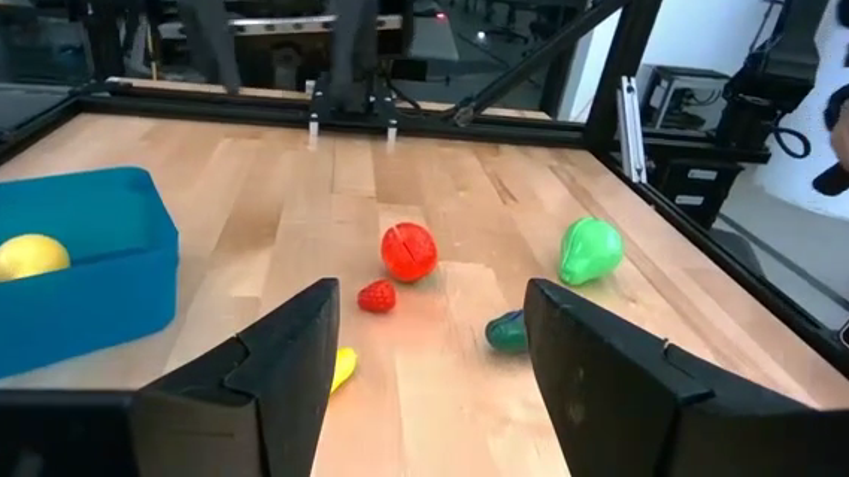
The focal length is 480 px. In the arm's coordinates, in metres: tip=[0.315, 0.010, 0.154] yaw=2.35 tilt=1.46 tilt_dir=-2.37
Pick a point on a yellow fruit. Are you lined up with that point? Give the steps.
Yellow fruit: pixel (30, 255)
Going straight down, the gripper lands: below the image
Gap right in the image ~ -0.224 m
Gap up in the image ~ 0.170 m
Image right, in the arm's axes = (cos(yaw), sin(yaw)) = (cos(2.35), sin(2.35)) = (-0.703, 0.711)
Image up, in the arm's axes = (-sin(yaw), cos(yaw)) = (-0.711, -0.703)
Move = gap right * image right + gap up * image up = -0.224 * (-0.703, 0.711) + 0.170 * (-0.711, -0.703) = (0.037, -0.279) m
New position = tip + move = (0.315, 0.010) + (0.037, -0.279) = (0.352, -0.269) m
Length of the move = sqrt(0.037**2 + (-0.279)**2) = 0.281 m
Lined up (within 0.02 m)? 0.281 >= 0.02, so no
